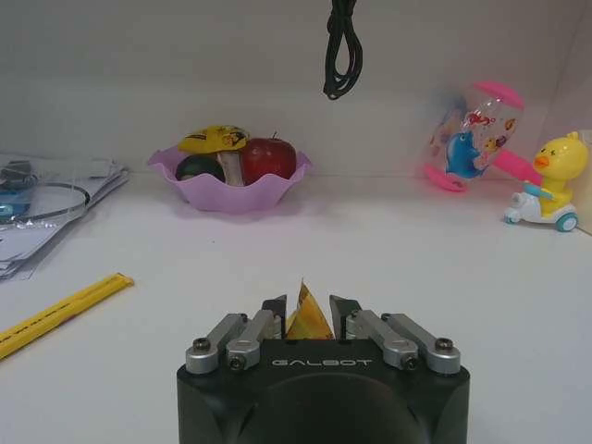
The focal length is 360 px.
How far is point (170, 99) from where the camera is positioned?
55.2 centimetres

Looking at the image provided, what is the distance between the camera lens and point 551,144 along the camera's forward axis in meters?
0.449

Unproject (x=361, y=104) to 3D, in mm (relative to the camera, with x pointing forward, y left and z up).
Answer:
(591, -114, 199)

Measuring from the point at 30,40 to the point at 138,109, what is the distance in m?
0.159

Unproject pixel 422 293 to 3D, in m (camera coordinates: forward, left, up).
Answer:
(0.322, -0.117, -0.061)

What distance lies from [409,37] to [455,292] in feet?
1.385

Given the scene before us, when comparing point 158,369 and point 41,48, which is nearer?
point 158,369

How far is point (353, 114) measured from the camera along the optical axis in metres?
0.597

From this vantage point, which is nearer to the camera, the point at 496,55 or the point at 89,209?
the point at 89,209

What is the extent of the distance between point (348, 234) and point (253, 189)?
12.2cm

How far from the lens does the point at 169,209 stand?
17.98 inches

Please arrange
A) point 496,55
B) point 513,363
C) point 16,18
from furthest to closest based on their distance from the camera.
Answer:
point 496,55
point 16,18
point 513,363

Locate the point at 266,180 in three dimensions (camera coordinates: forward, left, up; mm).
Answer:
(420, 29, 52)

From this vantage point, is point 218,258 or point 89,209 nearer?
point 218,258

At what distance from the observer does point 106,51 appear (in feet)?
1.684

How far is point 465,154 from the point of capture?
55.0 centimetres

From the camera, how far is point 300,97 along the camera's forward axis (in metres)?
0.575

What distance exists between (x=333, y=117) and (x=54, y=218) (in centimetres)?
42.2

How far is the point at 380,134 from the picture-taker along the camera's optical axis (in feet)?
2.025

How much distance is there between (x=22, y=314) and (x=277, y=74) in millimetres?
453

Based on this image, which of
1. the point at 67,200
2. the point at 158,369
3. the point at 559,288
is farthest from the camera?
the point at 67,200

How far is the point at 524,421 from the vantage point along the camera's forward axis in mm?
210

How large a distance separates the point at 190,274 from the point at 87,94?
0.381 meters
